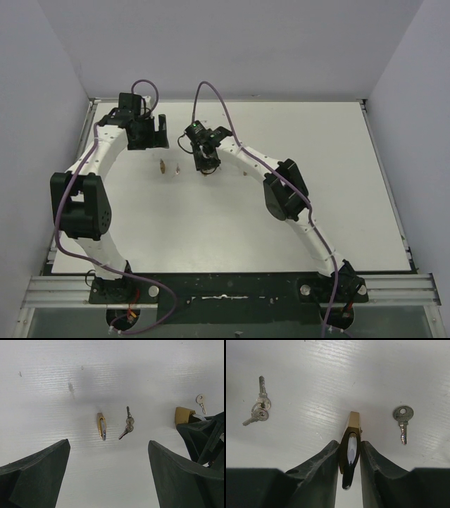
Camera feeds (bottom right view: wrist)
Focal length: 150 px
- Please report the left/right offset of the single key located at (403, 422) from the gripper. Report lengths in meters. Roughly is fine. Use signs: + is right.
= 0.05
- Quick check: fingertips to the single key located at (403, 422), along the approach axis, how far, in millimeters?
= 18
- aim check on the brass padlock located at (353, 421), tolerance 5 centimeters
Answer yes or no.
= Yes.
